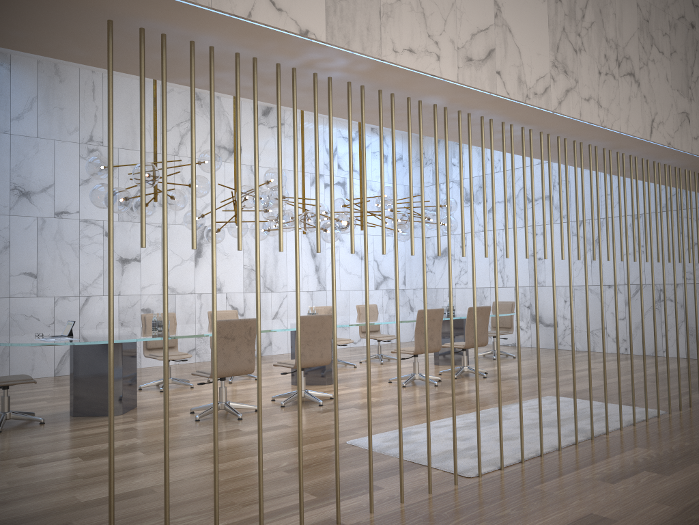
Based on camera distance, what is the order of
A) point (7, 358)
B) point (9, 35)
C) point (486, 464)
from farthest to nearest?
point (7, 358) > point (486, 464) > point (9, 35)

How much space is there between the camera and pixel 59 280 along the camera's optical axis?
31.5 feet

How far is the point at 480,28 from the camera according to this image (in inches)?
150

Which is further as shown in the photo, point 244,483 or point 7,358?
point 7,358

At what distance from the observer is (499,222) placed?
43.1ft

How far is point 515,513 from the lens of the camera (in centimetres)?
338

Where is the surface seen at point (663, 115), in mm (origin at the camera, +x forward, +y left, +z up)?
(5439, -2818, 1316)

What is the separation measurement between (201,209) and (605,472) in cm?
876

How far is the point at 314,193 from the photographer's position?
42.2 ft

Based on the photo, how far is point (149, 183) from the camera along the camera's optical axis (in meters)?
6.37

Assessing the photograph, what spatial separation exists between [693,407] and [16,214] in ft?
30.9

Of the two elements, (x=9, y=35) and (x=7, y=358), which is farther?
(x=7, y=358)

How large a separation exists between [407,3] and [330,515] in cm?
291

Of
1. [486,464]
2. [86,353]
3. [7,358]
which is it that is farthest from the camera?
[7,358]

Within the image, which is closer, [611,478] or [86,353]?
[611,478]

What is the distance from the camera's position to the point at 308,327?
666 centimetres

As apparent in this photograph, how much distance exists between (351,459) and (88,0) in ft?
11.3

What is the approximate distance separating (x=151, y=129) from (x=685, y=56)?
8310mm

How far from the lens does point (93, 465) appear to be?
451 cm

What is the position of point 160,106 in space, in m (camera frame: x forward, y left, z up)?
(10.82, 3.37, 2.79)

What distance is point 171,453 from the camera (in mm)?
4789

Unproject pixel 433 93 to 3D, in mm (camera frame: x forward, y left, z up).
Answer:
(3868, -539, 1075)

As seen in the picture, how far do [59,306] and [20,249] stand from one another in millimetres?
1049
